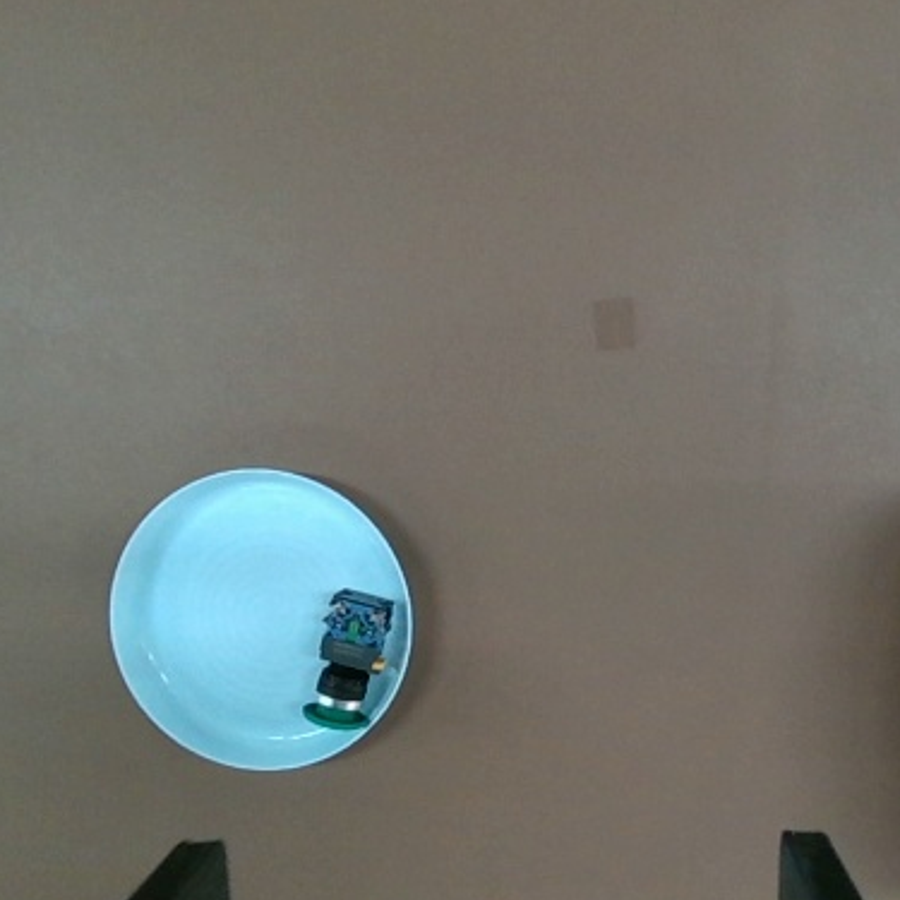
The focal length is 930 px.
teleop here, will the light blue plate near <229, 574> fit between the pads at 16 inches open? yep
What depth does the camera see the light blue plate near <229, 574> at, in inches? 22.5
